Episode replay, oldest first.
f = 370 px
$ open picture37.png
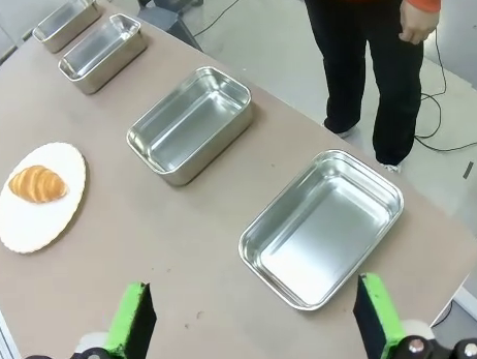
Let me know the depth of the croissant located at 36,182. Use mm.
590 millimetres
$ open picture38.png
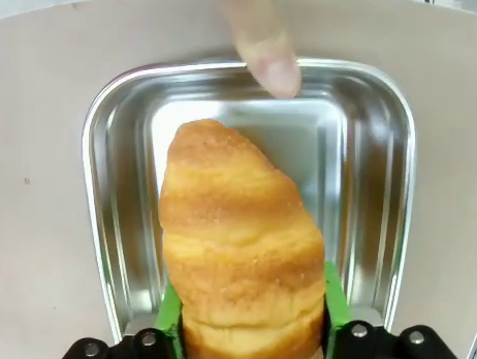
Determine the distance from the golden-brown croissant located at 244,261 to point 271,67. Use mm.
62 millimetres
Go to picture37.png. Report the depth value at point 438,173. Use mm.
1365 millimetres
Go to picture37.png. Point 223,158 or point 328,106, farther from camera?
point 328,106
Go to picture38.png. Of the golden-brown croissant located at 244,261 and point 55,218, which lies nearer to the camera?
the golden-brown croissant located at 244,261
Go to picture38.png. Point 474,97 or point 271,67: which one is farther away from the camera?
point 474,97
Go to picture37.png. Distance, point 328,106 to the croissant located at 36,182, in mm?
1166 millimetres
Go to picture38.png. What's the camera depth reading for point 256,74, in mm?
121 millimetres
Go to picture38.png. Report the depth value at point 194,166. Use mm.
115 millimetres
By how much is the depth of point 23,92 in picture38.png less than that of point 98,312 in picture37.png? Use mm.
313 millimetres
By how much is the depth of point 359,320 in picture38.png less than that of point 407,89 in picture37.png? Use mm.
895 millimetres
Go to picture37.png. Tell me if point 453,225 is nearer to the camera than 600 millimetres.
yes
